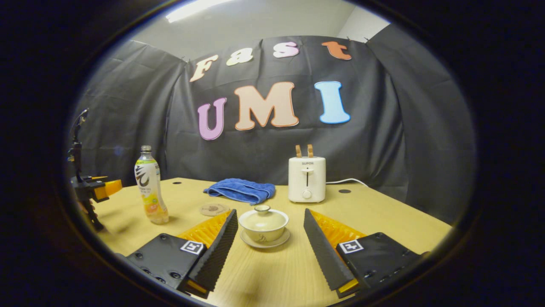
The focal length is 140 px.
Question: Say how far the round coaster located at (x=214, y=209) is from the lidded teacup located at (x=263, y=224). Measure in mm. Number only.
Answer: 258

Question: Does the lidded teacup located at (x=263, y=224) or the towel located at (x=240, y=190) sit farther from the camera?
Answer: towel

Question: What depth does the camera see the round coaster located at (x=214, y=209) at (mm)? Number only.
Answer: 391

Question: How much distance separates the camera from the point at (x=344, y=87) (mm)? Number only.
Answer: 681

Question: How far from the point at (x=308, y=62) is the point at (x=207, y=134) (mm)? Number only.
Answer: 965

